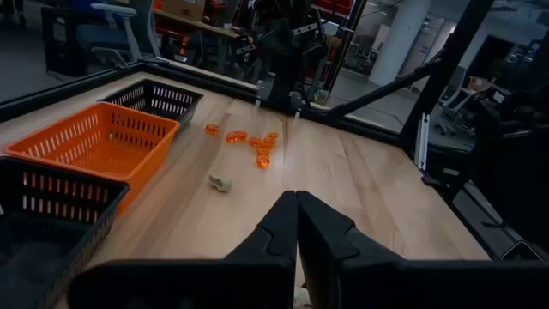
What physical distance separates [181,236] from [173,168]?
0.129 m

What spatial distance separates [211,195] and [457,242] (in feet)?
1.279

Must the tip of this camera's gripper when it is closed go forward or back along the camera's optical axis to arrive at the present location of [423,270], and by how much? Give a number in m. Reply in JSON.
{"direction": "back", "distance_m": 0.074}

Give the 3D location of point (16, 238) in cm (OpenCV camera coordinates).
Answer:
(-22.6, 7.1, 23.9)

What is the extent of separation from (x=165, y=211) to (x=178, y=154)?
0.132m

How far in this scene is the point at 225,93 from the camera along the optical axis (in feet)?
2.406

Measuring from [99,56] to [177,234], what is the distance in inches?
91.43

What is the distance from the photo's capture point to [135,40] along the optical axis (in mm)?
2106

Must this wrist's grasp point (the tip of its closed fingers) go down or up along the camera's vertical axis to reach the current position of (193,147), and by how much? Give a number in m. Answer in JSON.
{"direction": "up", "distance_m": 0.035}

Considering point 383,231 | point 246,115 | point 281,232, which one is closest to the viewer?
point 281,232

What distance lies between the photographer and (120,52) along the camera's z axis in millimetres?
2108

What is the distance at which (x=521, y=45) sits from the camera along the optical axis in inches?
124.55

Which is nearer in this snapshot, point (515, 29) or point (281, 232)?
point (281, 232)

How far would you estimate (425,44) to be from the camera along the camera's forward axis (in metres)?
3.636

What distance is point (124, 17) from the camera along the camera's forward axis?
6.579 ft

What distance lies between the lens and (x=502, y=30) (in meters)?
3.248

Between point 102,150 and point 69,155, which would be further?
point 102,150

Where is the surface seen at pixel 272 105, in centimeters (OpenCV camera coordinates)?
(-1.1, -13.6, 73.2)

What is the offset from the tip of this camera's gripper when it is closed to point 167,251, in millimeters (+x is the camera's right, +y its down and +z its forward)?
(-118, 74, 164)

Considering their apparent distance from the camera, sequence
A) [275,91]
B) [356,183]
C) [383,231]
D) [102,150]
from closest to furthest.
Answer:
[102,150] < [383,231] < [356,183] < [275,91]

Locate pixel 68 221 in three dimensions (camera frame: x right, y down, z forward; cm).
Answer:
(-20.0, 6.2, 26.4)

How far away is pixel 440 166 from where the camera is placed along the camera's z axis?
746 millimetres

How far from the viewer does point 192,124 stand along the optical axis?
53.0 centimetres

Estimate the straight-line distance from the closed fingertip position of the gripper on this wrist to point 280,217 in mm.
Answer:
30

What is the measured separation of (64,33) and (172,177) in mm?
2554

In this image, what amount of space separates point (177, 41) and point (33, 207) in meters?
2.793

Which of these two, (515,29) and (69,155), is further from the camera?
(515,29)
